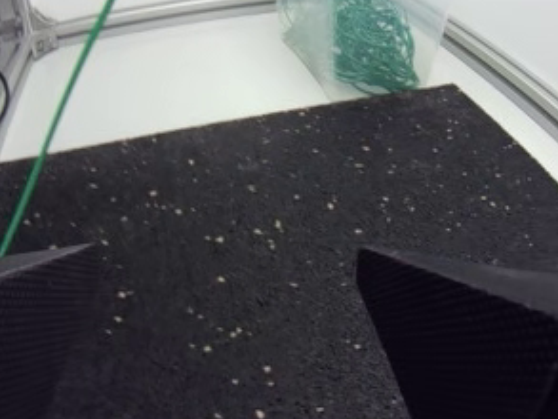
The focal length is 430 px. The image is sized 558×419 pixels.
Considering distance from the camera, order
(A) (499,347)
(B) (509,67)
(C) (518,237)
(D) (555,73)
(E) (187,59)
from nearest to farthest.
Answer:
(A) (499,347) → (C) (518,237) → (D) (555,73) → (B) (509,67) → (E) (187,59)

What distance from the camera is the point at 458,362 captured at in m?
0.07

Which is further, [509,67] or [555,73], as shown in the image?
[509,67]

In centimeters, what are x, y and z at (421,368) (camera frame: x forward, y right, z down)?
(7.7, 2.8, 3.1)

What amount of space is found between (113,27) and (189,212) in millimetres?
496

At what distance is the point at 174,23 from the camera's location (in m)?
0.71

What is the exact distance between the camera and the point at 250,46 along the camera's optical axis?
636mm

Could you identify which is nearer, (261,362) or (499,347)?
(499,347)

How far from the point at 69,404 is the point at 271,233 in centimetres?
20.7

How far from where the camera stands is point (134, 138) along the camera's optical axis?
0.45m

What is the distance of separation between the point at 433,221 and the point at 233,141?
21.6 centimetres

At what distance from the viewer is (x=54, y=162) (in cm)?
42.1

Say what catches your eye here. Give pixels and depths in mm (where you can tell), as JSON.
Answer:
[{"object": "tie", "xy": [90, 33]}, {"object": "bin", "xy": [366, 14], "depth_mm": 451}]

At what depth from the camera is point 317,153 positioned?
430 millimetres

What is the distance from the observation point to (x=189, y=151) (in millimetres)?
434

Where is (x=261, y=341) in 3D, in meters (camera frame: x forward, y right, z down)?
(0.290, -0.010, 0.092)

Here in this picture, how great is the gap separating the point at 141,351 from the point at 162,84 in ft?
1.28

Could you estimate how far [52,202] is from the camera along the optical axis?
0.38 m
